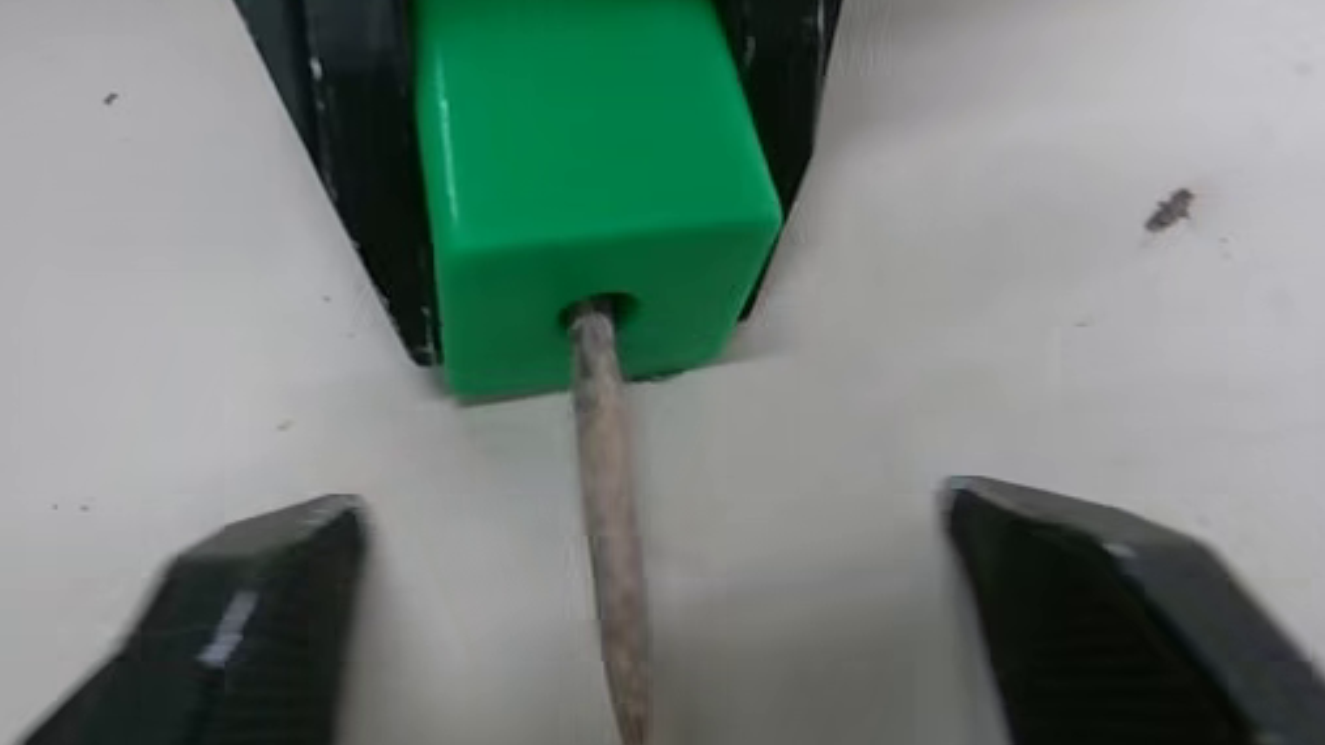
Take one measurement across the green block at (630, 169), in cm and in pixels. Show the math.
Real span ≈ 2.8 cm
Edge pixels: (428, 191), (761, 155)
Span in the image = √((761 − 428)² + (191 − 155)²) = 335 px
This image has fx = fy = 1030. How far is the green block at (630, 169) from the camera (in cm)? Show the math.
Distance = focal length × real span ÷ span in the image = 1030 × 2.8 ÷ 335 = 8.6 cm
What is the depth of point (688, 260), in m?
0.088
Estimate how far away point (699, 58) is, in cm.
9.0
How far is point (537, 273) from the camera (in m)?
0.085
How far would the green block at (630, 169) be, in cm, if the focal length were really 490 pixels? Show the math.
Distance = focal length × real span ÷ span in the image = 490 × 2.8 ÷ 335 = 4.1 cm
